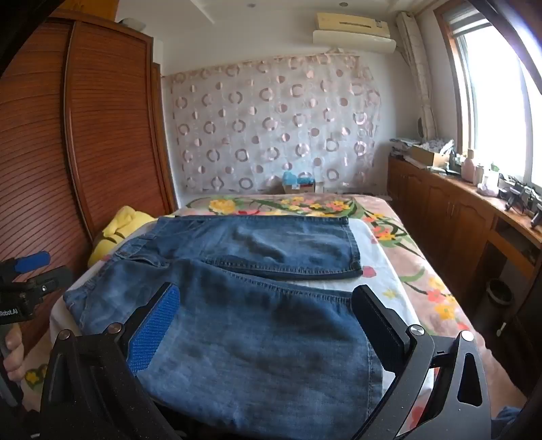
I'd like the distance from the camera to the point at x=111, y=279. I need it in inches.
Around 11.7in.
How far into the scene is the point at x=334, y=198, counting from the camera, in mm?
The point at x=334, y=198 sits about 1420mm away.
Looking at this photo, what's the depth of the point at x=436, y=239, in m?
The depth is 1.127m.
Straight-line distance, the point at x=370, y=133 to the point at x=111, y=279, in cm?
Roughly 222.7cm in a straight line.
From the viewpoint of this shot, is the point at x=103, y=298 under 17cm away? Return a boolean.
False
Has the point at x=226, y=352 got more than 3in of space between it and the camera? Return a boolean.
True
